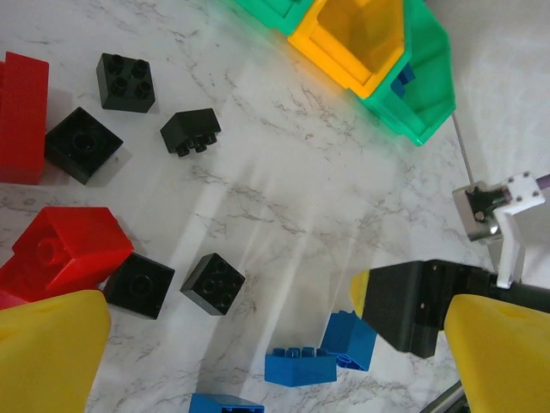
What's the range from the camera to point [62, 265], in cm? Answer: 16 centimeters
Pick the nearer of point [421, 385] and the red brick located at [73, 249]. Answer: the red brick located at [73, 249]
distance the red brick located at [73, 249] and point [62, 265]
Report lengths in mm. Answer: 16 millimeters
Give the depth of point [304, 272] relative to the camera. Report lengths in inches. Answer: 12 inches
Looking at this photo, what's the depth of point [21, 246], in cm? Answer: 17 centimeters
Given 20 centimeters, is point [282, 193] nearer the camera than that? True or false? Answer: false
